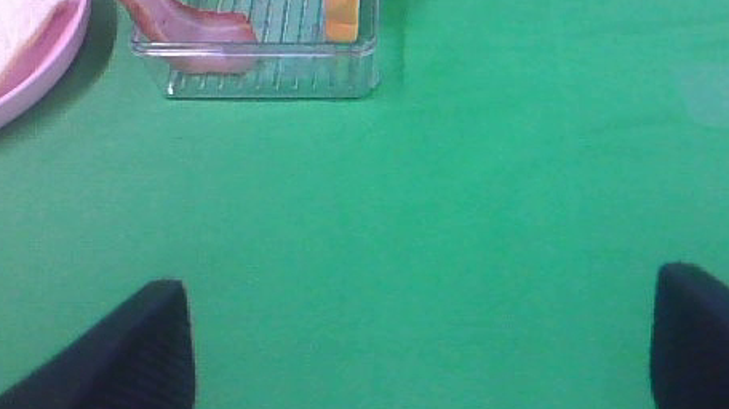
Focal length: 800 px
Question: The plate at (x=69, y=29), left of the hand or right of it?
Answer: left

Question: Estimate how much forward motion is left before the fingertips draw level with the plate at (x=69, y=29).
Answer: about 34.9 centimeters

